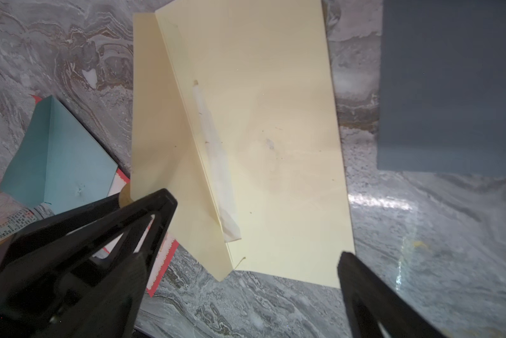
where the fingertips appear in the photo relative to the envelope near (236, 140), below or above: below
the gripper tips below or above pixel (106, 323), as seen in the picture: above
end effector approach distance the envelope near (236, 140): 9 centimeters
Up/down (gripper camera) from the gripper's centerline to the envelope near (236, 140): up
